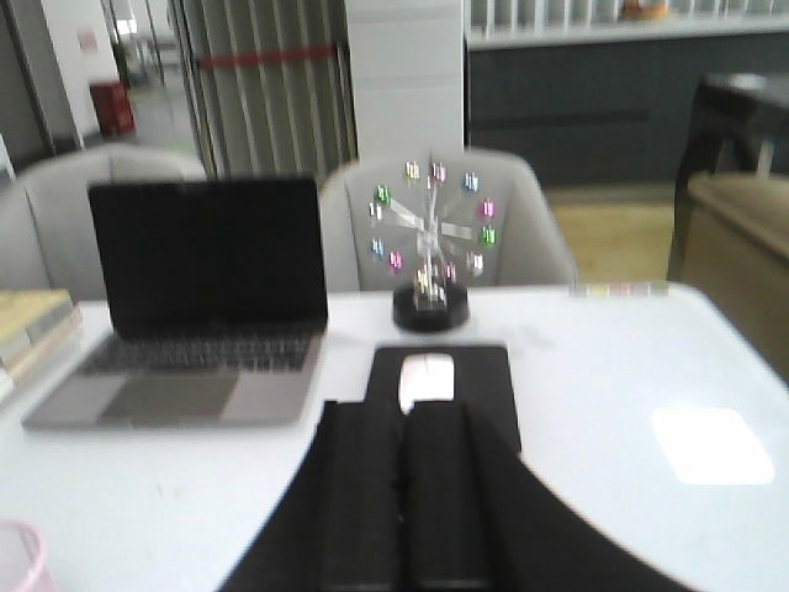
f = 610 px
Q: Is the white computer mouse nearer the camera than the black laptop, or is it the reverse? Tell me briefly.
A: Looks like the white computer mouse.
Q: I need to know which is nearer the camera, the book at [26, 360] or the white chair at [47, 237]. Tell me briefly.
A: The book is nearer.
